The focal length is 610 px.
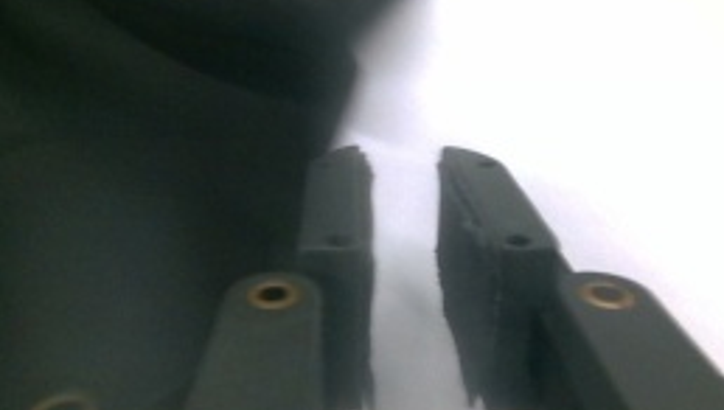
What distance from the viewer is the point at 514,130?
15.2 centimetres

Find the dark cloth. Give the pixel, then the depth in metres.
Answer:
(35, 105), 0.146 metres

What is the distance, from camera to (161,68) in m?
0.155

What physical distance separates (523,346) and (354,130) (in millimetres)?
77

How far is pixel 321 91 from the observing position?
14.9cm

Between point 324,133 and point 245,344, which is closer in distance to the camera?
point 245,344

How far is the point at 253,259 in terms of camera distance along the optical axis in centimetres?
13.7

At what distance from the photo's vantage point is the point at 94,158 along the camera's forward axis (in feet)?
0.462

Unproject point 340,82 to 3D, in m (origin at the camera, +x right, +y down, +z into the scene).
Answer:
(-0.005, -0.030, 0.149)

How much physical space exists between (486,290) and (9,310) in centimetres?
9.7

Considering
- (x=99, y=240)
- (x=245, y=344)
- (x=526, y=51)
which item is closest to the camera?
(x=245, y=344)

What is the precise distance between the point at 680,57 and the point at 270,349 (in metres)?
0.146

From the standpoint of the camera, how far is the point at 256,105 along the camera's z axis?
0.492 feet

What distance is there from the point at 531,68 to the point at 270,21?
70 millimetres

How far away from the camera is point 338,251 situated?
7.7 cm

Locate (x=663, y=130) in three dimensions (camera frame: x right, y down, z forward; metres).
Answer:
(0.075, -0.019, 0.152)

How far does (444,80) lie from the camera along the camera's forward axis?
15.8 centimetres
